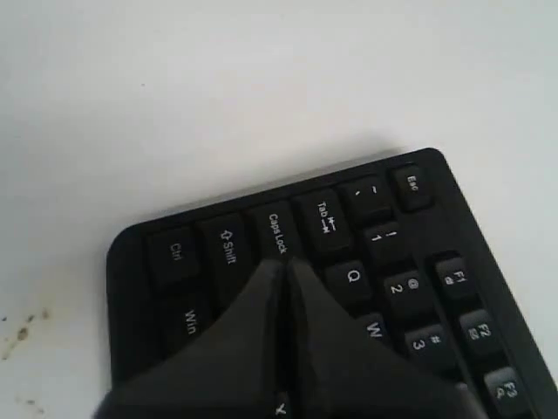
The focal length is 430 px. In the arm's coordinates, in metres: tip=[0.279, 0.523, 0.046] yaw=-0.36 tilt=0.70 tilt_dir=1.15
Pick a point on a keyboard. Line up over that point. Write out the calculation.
Keyboard: at (410, 289)
Where the gripper would land: (273, 321)
Error right in the image ≈ 0.047 m
Error up in the image ≈ 0.010 m
Image right, in the arm's axes = (cos(yaw), sin(yaw)) = (cos(-0.36), sin(-0.36)) = (0.936, -0.352)
Image up, in the arm's axes = (-sin(yaw), cos(yaw)) = (0.352, 0.936)
Move = error right × image right + error up × image up = 0.047 × (0.936, -0.352) + 0.010 × (0.352, 0.936) = (0.048, -0.007) m
New position = tip + move = (0.279, 0.523) + (0.048, -0.007) = (0.327, 0.516) m
Distance to move = √(0.048² + (-0.007)²) = 0.049 m
Lined up already (within 0.02 m)? 0.049 ≥ 0.02, so no
